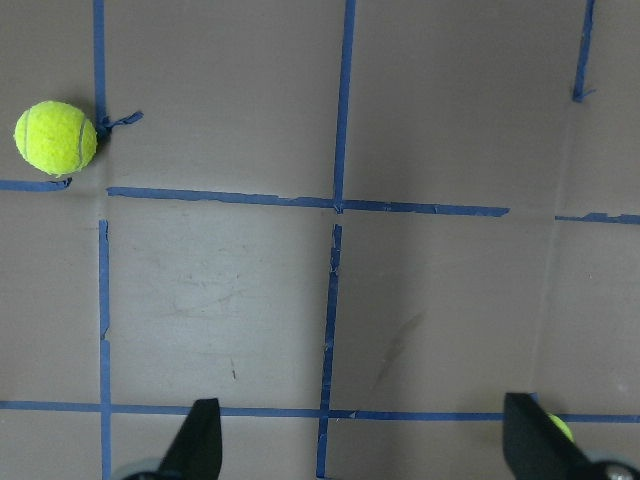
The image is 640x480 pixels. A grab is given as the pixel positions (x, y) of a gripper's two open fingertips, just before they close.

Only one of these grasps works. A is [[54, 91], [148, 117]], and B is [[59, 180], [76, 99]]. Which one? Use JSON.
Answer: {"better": "B", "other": "slips"}

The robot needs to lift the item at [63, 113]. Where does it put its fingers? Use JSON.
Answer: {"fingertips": [[62, 91], [63, 185]]}

